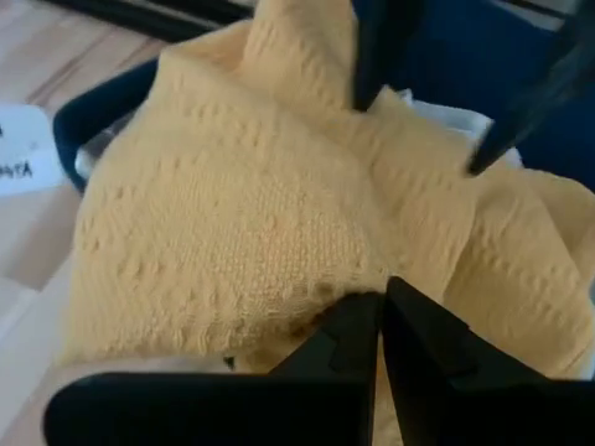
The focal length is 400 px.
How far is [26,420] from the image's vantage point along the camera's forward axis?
10.22 inches

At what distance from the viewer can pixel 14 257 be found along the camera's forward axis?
32.4 centimetres

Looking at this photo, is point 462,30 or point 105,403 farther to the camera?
point 462,30

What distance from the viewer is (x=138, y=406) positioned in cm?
3.6

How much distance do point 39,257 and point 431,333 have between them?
34.1cm

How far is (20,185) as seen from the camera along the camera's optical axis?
1.191 ft

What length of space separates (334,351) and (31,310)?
12.19 inches

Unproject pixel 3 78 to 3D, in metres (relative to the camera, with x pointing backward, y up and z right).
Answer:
(-0.439, 0.150, -0.304)

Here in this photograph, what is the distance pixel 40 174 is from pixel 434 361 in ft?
1.324

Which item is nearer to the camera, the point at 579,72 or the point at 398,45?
the point at 579,72

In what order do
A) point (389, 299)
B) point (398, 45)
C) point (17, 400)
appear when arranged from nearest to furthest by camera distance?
point (389, 299) → point (398, 45) → point (17, 400)

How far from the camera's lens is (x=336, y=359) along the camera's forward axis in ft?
0.203

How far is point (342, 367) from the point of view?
6.0 centimetres

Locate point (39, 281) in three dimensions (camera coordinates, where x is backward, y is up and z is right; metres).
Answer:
(-0.314, -0.044, -0.192)

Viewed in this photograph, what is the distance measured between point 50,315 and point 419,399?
1.007 feet

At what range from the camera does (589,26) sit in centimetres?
11.4

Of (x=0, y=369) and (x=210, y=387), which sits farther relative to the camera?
(x=0, y=369)

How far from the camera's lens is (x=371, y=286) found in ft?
0.310

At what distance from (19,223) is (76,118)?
0.193m

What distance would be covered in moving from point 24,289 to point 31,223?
0.060m

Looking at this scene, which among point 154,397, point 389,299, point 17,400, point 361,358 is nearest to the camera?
point 154,397

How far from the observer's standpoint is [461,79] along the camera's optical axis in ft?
1.135

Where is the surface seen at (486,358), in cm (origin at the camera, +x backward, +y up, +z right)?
(-6.0, -2.1, 2.9)
